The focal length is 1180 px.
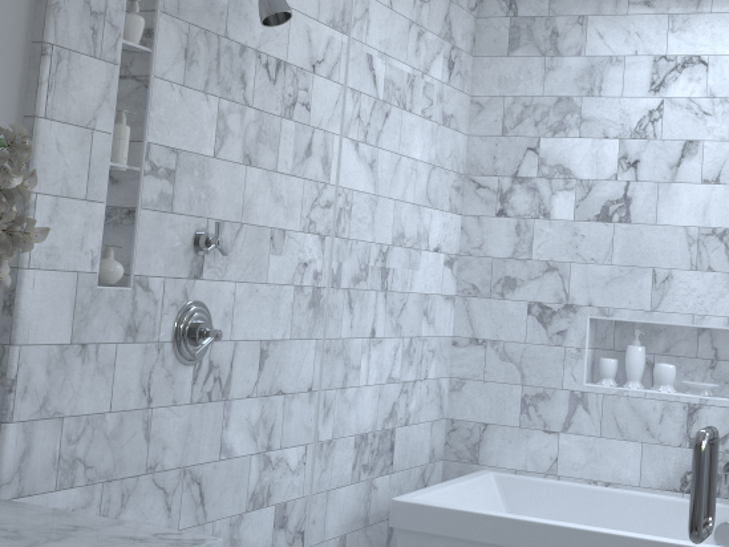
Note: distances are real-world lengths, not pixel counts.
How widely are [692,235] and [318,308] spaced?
2.06 m

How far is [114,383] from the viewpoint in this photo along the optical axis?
5.26m

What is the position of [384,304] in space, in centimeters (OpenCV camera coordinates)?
(11, 16, 608)

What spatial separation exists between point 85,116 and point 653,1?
339 centimetres

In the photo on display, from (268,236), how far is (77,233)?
2.92 ft

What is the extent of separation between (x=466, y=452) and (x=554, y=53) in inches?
97.7

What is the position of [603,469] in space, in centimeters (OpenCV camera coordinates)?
(118, 96, 581)

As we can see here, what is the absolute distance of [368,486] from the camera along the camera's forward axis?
5.68m

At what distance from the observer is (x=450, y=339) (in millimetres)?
6422

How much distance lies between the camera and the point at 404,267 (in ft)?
20.5

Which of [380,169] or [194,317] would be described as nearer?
[194,317]

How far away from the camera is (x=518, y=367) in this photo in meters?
6.20

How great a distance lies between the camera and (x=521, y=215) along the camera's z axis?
6597 mm

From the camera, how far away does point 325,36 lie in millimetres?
6470

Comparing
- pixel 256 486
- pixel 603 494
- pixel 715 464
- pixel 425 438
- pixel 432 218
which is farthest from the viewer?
pixel 432 218

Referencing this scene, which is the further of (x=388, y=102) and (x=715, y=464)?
(x=388, y=102)

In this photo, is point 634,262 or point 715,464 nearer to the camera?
point 715,464

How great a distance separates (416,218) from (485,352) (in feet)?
2.69

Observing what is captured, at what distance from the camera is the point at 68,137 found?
229 inches

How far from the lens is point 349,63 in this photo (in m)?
6.49

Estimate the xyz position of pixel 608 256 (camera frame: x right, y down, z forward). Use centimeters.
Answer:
(132, -9, 630)

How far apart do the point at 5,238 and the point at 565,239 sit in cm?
463

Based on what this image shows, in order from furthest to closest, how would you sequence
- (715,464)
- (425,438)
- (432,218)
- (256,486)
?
1. (432,218)
2. (425,438)
3. (256,486)
4. (715,464)
